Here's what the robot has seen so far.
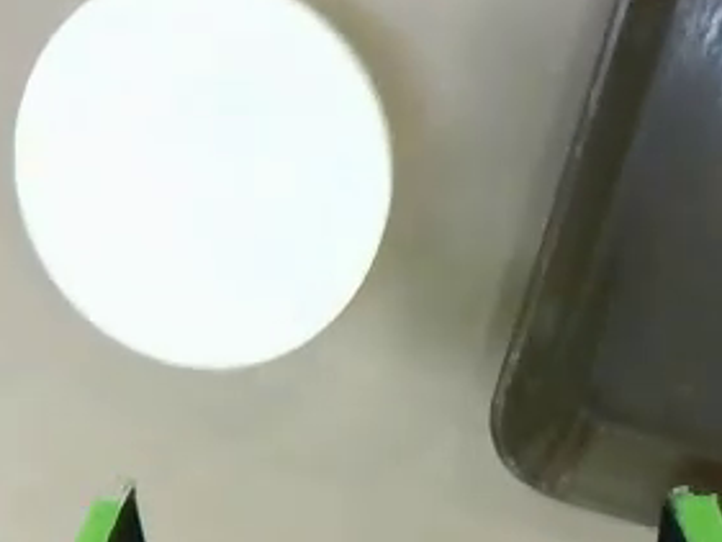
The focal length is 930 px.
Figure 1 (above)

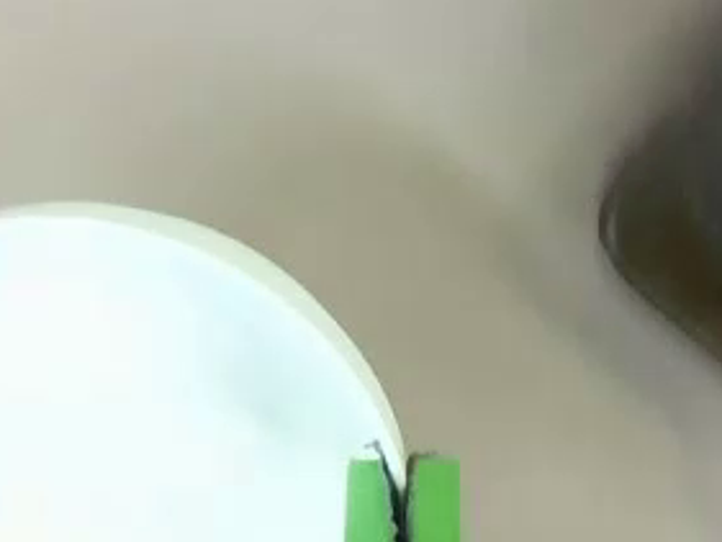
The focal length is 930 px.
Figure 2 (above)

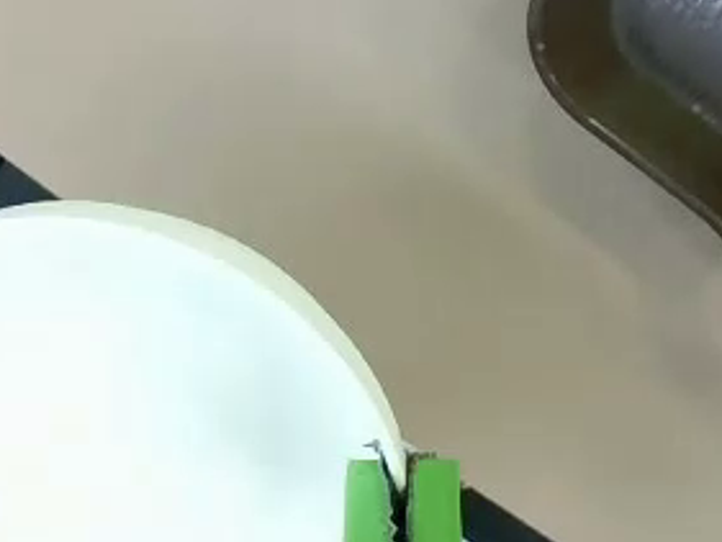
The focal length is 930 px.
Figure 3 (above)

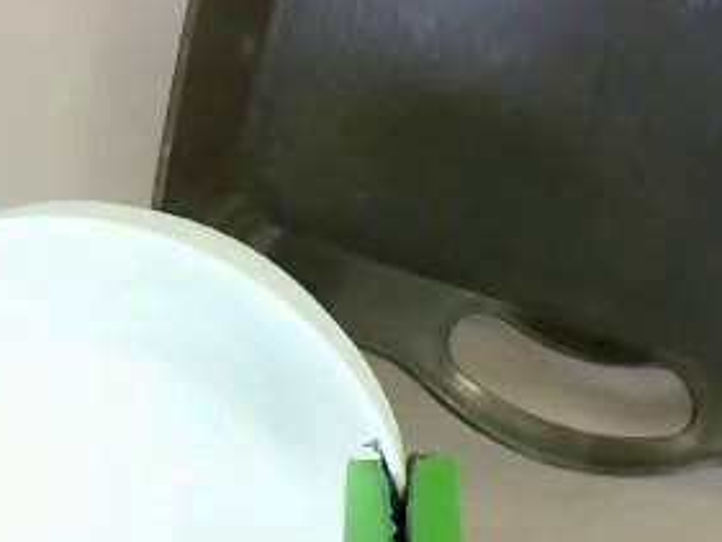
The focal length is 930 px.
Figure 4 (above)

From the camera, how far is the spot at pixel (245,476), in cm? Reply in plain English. Roughly 17.6 cm from the viewpoint.
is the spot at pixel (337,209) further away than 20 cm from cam yes
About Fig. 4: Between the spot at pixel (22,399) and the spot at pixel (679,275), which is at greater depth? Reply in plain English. My answer is the spot at pixel (679,275).
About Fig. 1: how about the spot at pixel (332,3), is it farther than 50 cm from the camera no
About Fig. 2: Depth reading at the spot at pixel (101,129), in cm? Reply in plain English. The depth is 26.5 cm.
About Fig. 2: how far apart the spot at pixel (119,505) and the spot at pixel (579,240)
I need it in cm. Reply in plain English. Close to 13.8 cm.
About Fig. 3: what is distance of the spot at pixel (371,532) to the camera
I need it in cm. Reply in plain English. About 12.2 cm from the camera.
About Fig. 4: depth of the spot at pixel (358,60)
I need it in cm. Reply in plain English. Estimated at 27.7 cm.
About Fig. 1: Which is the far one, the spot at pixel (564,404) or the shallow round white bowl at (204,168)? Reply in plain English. It's the spot at pixel (564,404).
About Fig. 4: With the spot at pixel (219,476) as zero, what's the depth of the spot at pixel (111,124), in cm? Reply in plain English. by 12.7 cm
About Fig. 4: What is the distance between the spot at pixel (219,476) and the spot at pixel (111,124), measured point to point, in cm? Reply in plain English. Looks like 16.5 cm.
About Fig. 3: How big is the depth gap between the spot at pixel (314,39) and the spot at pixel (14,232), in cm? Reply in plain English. Something like 13.6 cm.
